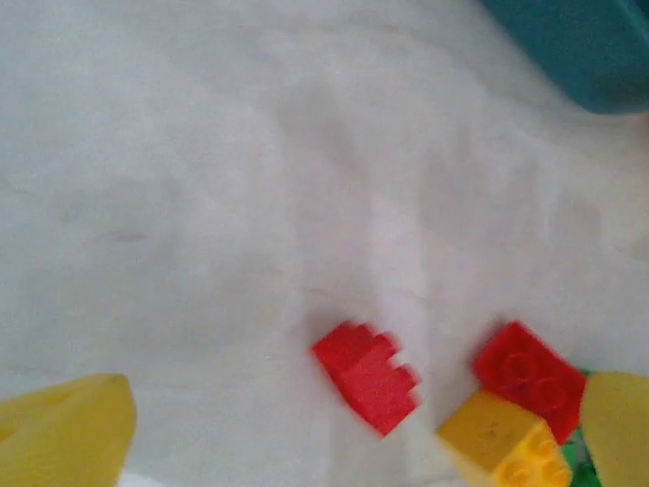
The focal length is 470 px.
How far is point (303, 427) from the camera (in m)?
0.185
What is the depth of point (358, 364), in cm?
16.0
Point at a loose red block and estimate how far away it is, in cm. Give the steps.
Location: (366, 377)
Endpoints: (337, 326), (403, 420)
Size in pixels = √((403 - 337)² + (420 - 326)²) = 115 px
Actual size ≈ 4.3 cm
Distance = focal length × actual size / size in pixels = 470 × 4.3 / 115 = 17.6 cm
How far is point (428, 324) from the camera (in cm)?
20.9
